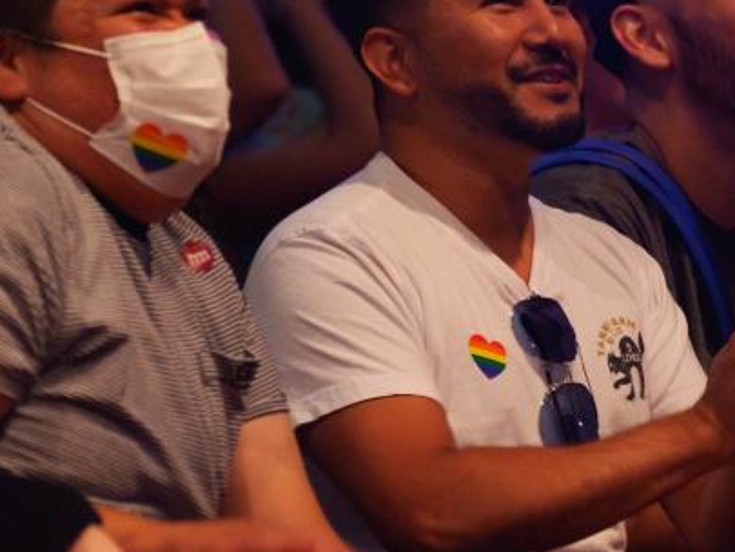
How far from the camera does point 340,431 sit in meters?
5.84

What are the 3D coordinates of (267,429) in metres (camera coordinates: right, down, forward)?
(-0.11, 0.18, 5.46)

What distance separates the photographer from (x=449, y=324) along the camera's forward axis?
6111mm

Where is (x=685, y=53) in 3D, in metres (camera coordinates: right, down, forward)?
(0.52, -0.36, 7.75)

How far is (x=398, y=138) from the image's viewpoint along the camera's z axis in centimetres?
679

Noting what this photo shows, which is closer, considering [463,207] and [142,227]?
[142,227]

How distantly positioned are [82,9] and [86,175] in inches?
8.4

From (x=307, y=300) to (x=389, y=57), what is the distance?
104cm

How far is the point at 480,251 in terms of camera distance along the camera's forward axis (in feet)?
21.0

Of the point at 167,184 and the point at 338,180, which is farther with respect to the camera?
the point at 338,180

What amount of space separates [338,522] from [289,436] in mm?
589

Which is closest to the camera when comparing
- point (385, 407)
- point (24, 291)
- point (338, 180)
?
point (24, 291)

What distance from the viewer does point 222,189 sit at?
8049 millimetres

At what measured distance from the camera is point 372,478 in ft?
19.0

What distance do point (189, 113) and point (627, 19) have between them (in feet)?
8.21

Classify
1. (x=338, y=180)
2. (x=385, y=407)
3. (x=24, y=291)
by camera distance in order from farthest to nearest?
(x=338, y=180)
(x=385, y=407)
(x=24, y=291)

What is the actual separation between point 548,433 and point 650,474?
40 cm

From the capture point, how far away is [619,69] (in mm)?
7916

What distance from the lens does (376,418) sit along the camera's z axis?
5.80 meters

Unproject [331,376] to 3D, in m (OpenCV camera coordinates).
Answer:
(-0.04, 0.12, 5.87)

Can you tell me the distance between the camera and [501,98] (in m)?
6.70

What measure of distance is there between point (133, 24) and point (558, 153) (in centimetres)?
195

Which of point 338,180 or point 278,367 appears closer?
point 278,367
